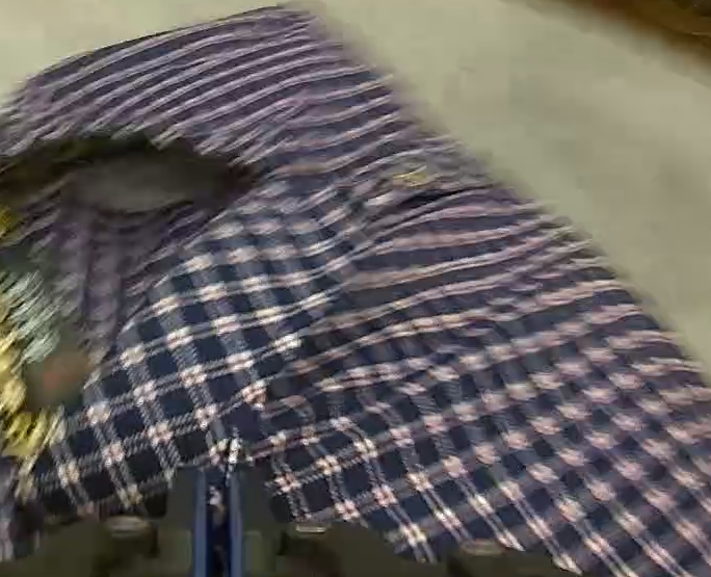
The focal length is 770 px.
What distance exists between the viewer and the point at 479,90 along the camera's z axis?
1.631ft

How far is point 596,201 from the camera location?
412mm

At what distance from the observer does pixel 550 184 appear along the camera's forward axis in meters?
0.42

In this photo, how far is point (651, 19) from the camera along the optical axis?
1.54m

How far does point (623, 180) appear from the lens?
43.5 centimetres

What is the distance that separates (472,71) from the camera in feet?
1.70

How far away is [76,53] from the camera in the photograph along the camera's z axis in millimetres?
481

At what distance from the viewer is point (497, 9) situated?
62.5cm

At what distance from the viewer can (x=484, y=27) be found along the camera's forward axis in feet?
1.93
